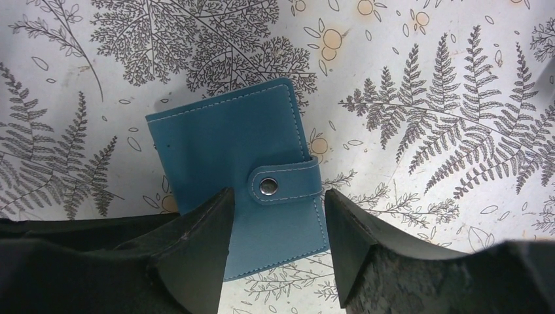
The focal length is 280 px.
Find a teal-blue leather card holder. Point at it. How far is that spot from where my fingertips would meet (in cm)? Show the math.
Where the fingertips would meet: at (278, 195), depth ~ 14.9 cm
Teal-blue leather card holder: at (230, 140), depth ~ 14.4 cm
Ahead = object depth - fingertip depth = 14.4 - 14.9 = -0.5 cm
Right of the fingertips ~ -2.5 cm
Down from the fingertips ~ -2.8 cm
Straight-line distance = sqrt(ahead**2 + right**2 + down**2) = sqrt((-0.5)**2 + (-2.5)**2 + (-2.8)**2) = 3.8 cm
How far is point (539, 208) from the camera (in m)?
0.195
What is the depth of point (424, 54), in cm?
16.1
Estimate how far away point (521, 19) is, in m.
0.161
